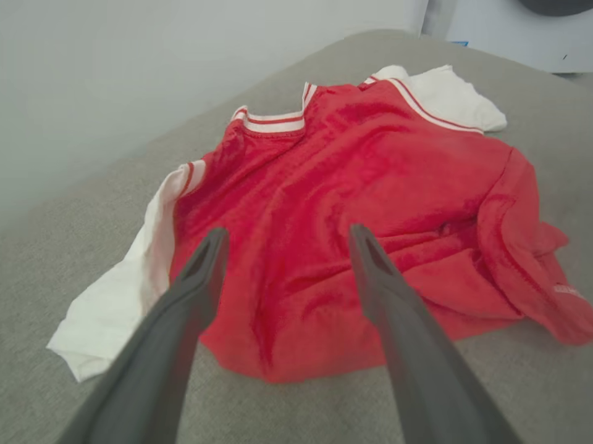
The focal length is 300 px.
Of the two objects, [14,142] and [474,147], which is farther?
[14,142]

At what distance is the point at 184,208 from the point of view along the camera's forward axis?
0.236 metres

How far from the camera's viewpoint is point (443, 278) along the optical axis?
0.612 feet

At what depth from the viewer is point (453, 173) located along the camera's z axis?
0.736 ft

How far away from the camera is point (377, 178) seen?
9.92 inches

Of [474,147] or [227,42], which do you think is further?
[227,42]

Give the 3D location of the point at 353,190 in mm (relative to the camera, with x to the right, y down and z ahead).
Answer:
(47, -26, 249)

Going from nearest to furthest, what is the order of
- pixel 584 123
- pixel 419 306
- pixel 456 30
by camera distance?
1. pixel 419 306
2. pixel 584 123
3. pixel 456 30

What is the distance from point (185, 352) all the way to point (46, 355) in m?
0.179

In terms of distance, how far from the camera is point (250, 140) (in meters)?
0.275

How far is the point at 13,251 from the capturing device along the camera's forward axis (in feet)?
0.813

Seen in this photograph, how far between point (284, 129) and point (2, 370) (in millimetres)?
269

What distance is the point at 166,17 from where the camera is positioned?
0.421 metres

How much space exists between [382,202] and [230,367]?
154 mm

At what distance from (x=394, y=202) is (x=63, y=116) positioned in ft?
1.456

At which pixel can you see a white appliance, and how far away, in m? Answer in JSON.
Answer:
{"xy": [527, 31], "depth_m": 0.910}

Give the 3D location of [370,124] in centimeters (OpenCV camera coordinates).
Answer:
(6.9, -9.1, 27.8)

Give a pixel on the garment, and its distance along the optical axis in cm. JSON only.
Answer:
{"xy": [378, 166], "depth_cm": 25.5}

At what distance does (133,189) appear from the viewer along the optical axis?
286 mm
